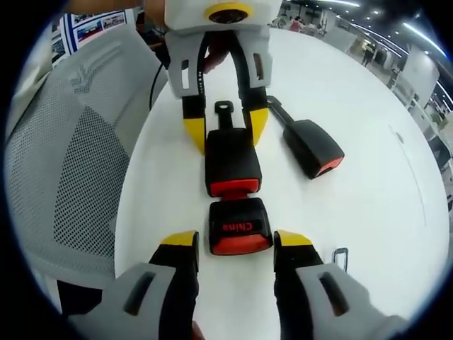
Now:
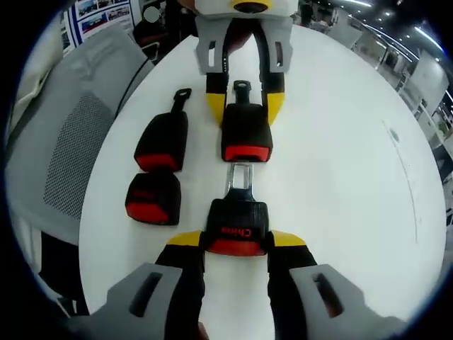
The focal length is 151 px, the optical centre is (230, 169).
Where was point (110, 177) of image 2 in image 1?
[156, 203]
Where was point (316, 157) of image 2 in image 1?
[354, 168]
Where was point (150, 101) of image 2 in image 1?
hidden
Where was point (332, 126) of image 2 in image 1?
[357, 139]
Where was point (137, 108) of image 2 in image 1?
[169, 119]
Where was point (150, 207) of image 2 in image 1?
[250, 236]
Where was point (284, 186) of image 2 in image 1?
[339, 196]
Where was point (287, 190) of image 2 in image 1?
[342, 199]
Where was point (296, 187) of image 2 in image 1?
[347, 195]
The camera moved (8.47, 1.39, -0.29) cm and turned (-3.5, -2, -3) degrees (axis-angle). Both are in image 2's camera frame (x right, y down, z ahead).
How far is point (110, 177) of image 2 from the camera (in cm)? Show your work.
In image 1: (156, 203)
Lens distortion: too large to triangulate
Estimated depth ~ 15.6 cm
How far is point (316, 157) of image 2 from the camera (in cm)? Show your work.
In image 1: (354, 168)
Lens distortion: too large to triangulate
Estimated depth ~ 17.0 cm
